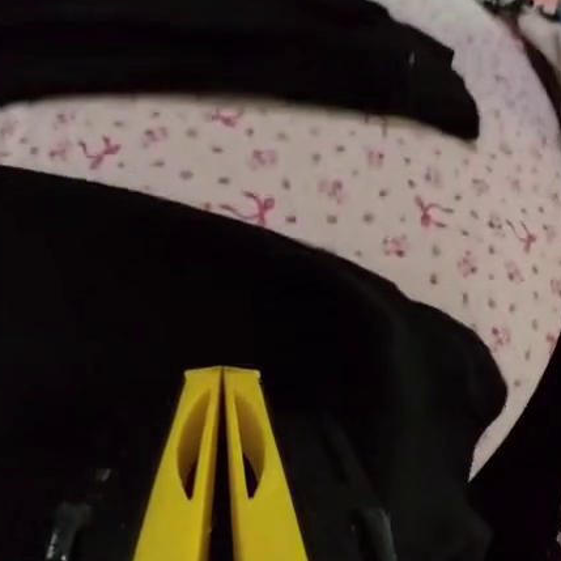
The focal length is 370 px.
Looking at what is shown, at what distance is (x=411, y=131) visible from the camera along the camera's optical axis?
0.922 ft

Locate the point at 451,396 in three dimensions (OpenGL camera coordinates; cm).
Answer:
(8.9, -5.4, -17.2)

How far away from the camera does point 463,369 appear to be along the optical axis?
176 millimetres

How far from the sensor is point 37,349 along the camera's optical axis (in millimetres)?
157

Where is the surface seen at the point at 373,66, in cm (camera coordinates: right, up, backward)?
(7.5, 16.6, -26.4)

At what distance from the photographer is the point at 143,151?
0.743ft

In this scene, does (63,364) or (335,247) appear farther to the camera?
(335,247)

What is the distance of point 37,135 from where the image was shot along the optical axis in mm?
222

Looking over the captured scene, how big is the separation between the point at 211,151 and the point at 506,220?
0.225 meters

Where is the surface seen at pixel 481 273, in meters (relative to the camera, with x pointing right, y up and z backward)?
(0.138, 0.010, -0.239)

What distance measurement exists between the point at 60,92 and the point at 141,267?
0.176 metres

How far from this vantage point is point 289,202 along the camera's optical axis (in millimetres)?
228

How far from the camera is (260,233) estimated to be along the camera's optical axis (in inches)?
7.93

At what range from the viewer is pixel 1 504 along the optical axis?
0.124 metres

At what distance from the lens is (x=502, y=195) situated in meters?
0.278

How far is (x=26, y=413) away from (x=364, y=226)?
0.221 m

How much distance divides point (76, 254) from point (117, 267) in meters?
0.026

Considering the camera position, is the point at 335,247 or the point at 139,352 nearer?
the point at 139,352

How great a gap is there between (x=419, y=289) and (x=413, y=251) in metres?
0.026

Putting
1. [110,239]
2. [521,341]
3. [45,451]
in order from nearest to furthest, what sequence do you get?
1. [45,451]
2. [110,239]
3. [521,341]

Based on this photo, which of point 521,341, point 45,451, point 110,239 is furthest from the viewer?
point 521,341

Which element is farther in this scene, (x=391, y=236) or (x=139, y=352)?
(x=391, y=236)

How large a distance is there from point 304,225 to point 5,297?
176 millimetres
